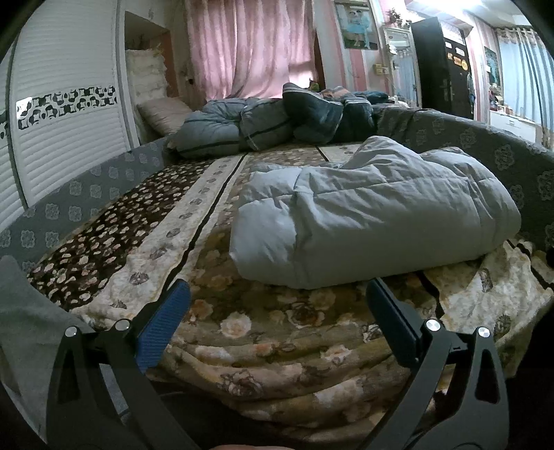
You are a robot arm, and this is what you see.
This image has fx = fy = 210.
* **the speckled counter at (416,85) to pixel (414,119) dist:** Not in frame.
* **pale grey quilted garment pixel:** (373,210)
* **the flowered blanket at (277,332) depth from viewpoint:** 25.8 centimetres.
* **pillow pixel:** (163,114)
